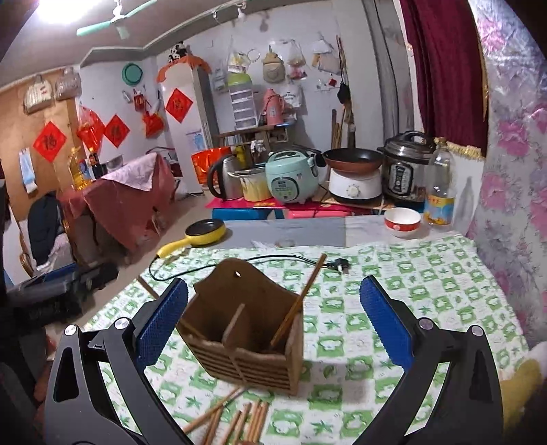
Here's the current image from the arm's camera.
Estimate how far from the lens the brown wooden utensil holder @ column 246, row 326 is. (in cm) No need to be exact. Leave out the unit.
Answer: 24
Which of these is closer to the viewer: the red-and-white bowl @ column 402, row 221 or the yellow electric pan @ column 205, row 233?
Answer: red-and-white bowl
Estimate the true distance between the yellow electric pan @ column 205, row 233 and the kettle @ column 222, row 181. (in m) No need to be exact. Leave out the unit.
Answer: 0.42
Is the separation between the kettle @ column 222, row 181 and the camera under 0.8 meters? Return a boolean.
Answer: false
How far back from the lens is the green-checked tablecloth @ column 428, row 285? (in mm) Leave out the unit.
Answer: 348
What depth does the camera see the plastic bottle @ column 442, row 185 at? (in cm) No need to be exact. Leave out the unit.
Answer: 49
